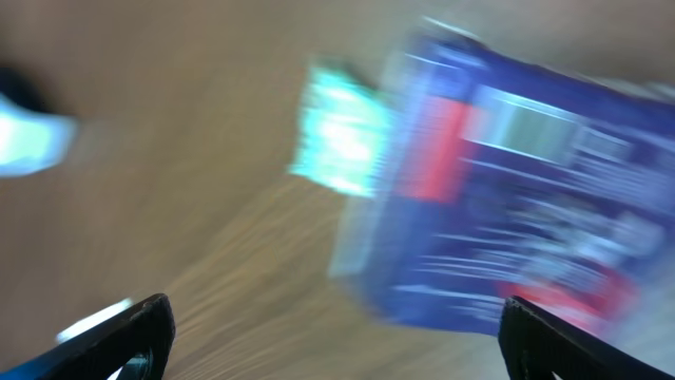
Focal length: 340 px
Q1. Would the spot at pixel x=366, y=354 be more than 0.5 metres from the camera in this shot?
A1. Nope

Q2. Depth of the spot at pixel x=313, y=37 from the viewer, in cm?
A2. 23.1 centimetres

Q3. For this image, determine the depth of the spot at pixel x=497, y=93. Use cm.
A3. 19.2 centimetres

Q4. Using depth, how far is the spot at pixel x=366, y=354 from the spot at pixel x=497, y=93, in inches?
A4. 8.2 inches

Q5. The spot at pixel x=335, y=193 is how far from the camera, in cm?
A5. 24.8 centimetres

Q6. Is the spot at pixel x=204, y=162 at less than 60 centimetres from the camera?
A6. Yep

